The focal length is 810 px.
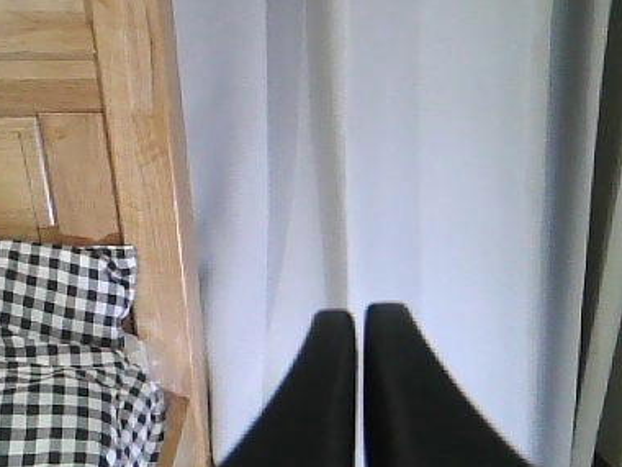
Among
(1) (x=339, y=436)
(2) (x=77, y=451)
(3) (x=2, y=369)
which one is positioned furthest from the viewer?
(3) (x=2, y=369)

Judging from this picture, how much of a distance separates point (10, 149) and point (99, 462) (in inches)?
12.63

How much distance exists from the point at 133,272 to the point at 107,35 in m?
0.250

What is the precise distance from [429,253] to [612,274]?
0.292m

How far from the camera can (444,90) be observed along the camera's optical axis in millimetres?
876

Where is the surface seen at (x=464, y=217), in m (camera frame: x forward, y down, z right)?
(0.930, -0.018, 0.176)

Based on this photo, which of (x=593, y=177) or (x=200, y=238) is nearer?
(x=200, y=238)

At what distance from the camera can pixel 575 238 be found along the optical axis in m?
1.044

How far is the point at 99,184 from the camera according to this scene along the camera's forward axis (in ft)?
2.734

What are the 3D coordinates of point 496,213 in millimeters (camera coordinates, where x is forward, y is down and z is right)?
(924, -22, 213)

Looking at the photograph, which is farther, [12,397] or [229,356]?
[229,356]

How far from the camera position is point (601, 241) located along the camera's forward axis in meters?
1.070

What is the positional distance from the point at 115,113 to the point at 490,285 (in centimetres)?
46.9

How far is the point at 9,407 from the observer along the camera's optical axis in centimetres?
71.7

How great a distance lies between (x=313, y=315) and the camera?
97.6cm

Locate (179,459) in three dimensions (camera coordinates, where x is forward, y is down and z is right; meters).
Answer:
(0.886, 0.234, -0.136)

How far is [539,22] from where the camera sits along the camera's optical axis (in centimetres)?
83.4

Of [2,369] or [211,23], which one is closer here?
[2,369]

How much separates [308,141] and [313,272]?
15.7cm

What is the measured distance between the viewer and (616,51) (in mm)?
968

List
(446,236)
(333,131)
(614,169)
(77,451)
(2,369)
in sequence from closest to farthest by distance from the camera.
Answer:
(77,451), (2,369), (333,131), (446,236), (614,169)

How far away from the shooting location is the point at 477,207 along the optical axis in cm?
92.4

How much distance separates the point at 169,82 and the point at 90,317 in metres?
0.250
